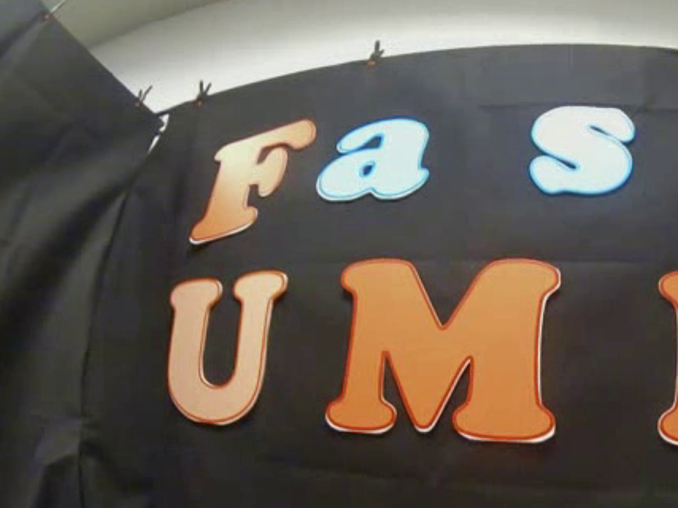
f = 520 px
Please tell me the depth of the point at (475, 502) as seen from the camera.
A: 26.1 inches
B: 46.7 inches
Answer: A
Please report the distance between the lens and the point at (554, 153).
A: 73.4 inches
B: 18.2 inches
C: 36.5 inches
Answer: C
The point at (613, 315): more than 63 inches from the lens or not?
A: No
B: Yes
Answer: A
Depth estimate for the point at (196, 432), please.
A: 27.2 inches
B: 38.9 inches
C: 19.1 inches
D: 55.5 inches
Answer: B
Let me know the depth of the point at (491, 269).
A: 46.4 inches
B: 91.3 inches
C: 33.1 inches
D: 65.1 inches
Answer: C
